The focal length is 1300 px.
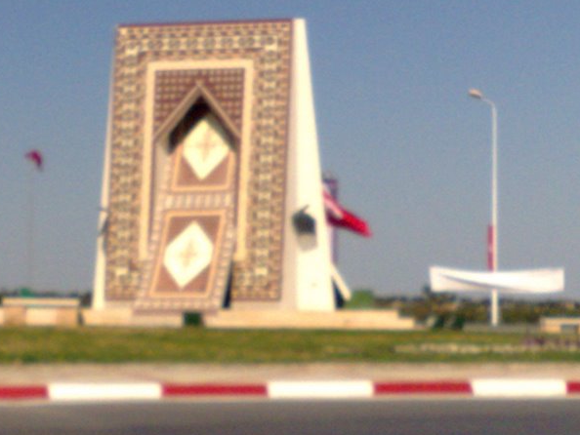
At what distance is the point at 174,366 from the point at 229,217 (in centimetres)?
2108

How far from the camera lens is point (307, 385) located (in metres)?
14.5

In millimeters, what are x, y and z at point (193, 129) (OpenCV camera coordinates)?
(-2945, -2707, 39587)

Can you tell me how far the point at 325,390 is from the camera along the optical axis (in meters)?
14.5

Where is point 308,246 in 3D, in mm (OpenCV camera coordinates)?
(533, 855, 38686)

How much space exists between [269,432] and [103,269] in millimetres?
29600

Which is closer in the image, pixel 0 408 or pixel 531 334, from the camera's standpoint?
pixel 0 408

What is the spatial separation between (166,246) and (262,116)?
4785 mm

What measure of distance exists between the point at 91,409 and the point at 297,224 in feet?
85.5

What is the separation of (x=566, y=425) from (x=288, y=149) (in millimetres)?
27197

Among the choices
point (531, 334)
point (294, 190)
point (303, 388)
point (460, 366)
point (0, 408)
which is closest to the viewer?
point (0, 408)

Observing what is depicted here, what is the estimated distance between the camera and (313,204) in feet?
126

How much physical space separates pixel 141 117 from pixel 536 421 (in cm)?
2872

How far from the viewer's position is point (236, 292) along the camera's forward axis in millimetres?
38145

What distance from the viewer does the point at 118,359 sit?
17.5 meters

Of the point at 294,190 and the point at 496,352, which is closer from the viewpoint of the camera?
the point at 496,352

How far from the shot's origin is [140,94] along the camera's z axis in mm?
39159

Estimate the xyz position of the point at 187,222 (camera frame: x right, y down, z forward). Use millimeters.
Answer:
(-3023, 160, 38353)

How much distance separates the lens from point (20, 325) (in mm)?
34889

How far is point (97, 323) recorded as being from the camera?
37.2m

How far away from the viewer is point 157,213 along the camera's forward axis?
3861cm

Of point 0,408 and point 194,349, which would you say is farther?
point 194,349

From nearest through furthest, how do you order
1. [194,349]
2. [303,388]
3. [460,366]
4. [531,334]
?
1. [303,388]
2. [460,366]
3. [194,349]
4. [531,334]
